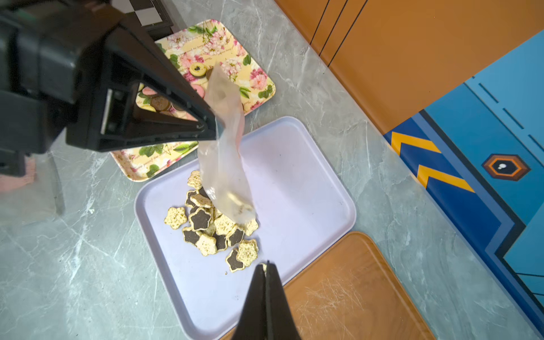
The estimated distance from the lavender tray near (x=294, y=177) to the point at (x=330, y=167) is 6.8 cm.
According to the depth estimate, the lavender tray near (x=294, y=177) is 34.0 cm from the camera.
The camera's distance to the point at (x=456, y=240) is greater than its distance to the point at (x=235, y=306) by 9.6 cm.
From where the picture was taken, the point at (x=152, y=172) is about 30.1 cm away.
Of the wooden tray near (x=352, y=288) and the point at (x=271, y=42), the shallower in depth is the wooden tray near (x=352, y=288).
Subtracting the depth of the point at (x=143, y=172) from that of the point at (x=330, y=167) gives 4.8 cm.
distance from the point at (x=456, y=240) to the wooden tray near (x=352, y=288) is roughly 24.0 cm
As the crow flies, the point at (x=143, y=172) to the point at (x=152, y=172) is 1.3 cm.
